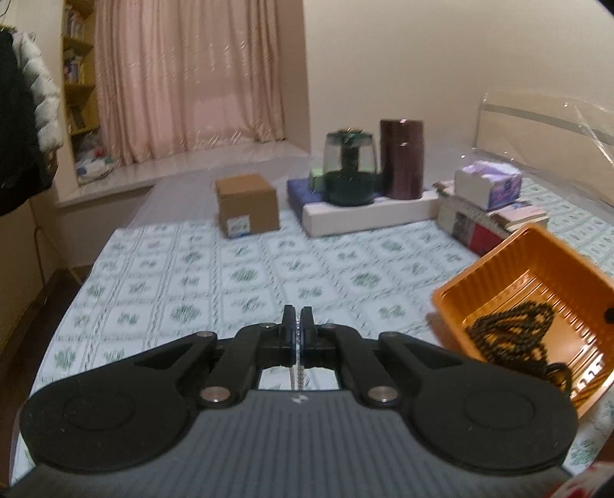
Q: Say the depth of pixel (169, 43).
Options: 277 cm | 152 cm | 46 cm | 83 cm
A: 152 cm
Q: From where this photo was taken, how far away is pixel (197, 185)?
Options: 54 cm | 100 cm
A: 100 cm
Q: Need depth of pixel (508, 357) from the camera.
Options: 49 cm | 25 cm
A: 25 cm
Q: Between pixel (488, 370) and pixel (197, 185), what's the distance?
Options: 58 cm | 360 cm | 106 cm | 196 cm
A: 106 cm
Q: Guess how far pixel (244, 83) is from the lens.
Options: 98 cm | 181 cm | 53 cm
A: 181 cm
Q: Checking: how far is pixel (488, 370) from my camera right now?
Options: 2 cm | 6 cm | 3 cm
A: 6 cm
